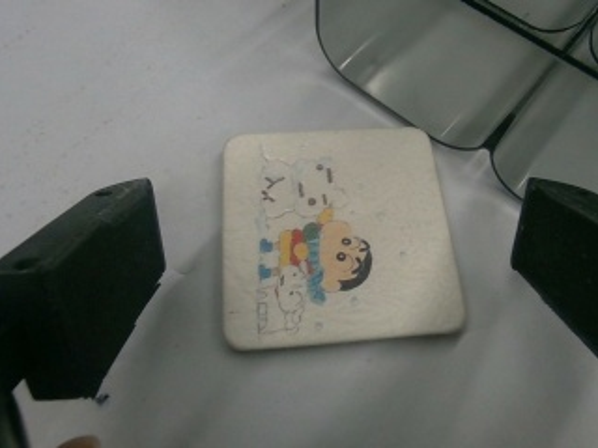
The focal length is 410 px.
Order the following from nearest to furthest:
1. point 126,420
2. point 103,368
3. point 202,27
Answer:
point 103,368, point 126,420, point 202,27

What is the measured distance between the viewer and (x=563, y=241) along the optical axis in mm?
71

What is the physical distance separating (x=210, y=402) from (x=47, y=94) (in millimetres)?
103

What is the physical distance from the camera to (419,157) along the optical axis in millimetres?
115

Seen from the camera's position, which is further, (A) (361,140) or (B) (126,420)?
(A) (361,140)

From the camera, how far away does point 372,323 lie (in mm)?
97

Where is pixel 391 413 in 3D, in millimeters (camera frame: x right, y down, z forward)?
(21, 44, 92)

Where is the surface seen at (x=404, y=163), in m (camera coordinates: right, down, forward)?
(0.030, -0.017, 0.114)

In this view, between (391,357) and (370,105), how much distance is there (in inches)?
2.91

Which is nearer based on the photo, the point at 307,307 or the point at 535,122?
the point at 307,307

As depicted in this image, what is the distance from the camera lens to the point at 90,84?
0.418 ft

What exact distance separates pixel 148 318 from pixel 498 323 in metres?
0.087

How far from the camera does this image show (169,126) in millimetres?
122

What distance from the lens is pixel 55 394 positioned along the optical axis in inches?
2.45

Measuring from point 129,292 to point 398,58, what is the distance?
0.107 metres

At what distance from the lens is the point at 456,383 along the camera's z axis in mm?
94

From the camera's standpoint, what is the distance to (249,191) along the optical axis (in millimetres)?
109

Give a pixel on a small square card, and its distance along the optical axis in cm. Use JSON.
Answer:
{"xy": [339, 239], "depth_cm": 10.3}
